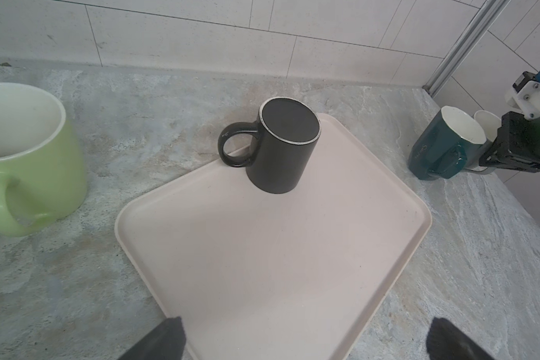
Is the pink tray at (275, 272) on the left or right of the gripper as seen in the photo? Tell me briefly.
The pink tray? left.
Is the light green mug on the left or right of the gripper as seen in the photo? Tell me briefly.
The light green mug? left.
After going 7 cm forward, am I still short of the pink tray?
Yep.
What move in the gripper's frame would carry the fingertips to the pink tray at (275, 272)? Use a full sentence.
It's 3.2 cm to the left, 13.9 cm down and 16.9 cm forward.
